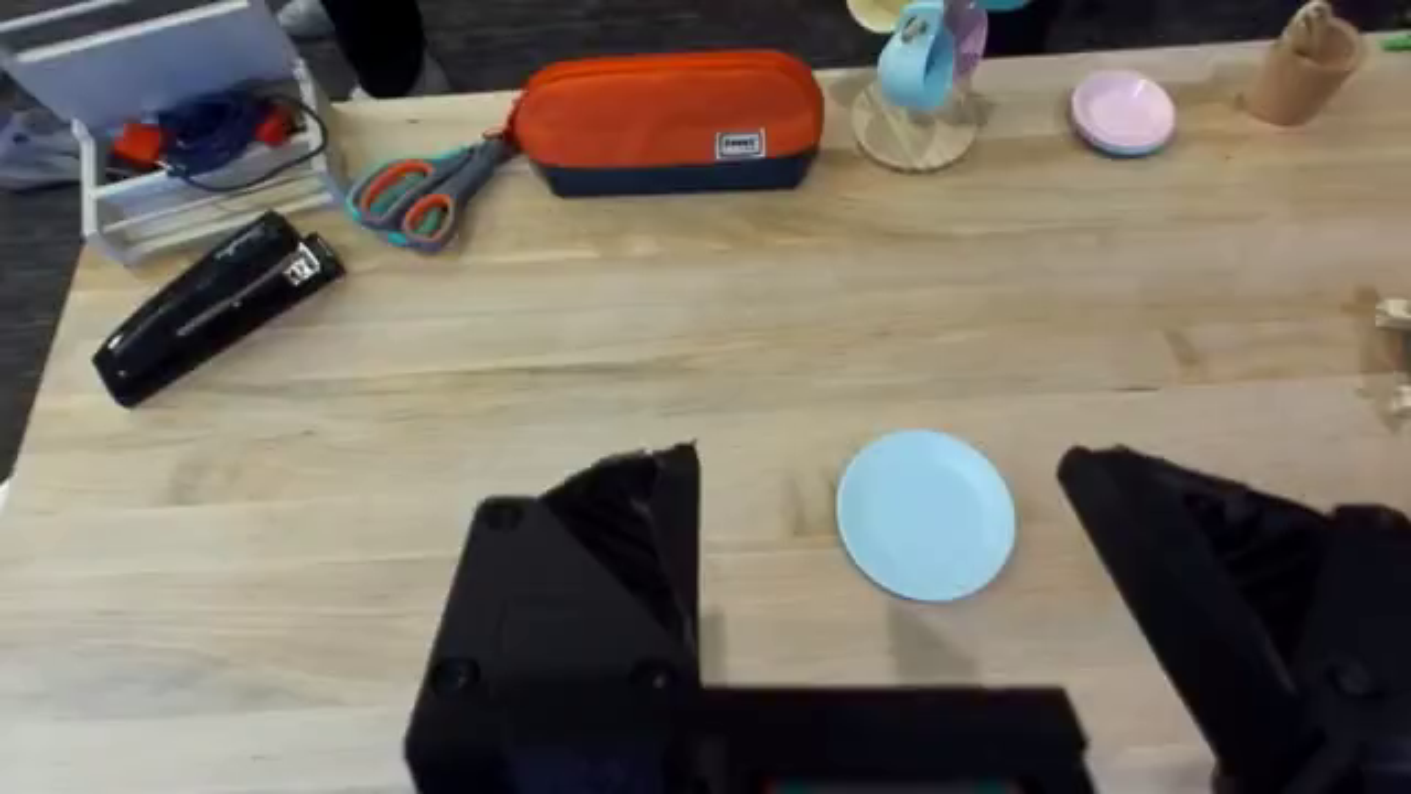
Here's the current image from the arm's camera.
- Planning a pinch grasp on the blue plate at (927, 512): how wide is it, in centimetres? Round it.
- Approximately 12 centimetres.
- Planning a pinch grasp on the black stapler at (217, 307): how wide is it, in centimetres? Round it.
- Approximately 6 centimetres.
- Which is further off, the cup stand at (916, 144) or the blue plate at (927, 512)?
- The cup stand.
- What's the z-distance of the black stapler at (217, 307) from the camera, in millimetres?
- Approximately 587 millimetres.
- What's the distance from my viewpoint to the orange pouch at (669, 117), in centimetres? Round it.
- Approximately 59 centimetres.
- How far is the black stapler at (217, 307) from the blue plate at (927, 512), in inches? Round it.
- Approximately 21 inches.
